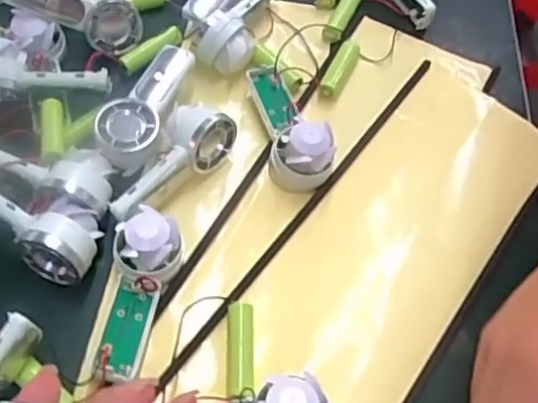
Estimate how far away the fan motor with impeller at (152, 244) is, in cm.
35.2
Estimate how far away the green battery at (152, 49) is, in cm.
44.6
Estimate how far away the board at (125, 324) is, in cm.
33.4
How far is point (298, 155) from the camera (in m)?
0.376
